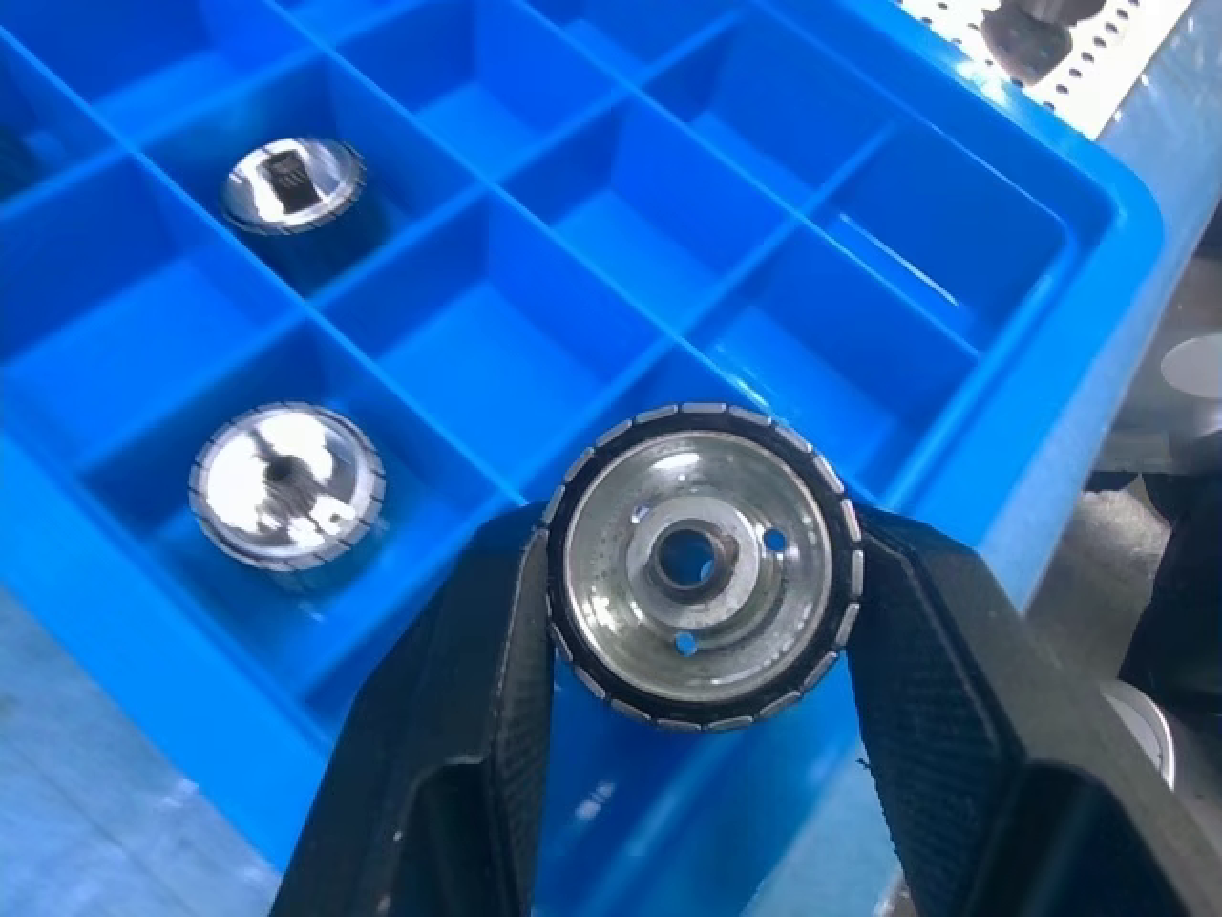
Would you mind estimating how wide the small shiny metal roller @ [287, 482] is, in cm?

3.5 centimeters

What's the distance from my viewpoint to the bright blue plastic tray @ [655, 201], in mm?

201 millimeters

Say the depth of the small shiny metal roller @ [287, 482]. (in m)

0.142 meters

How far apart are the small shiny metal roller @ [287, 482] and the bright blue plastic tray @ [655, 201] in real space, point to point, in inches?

4.7 inches

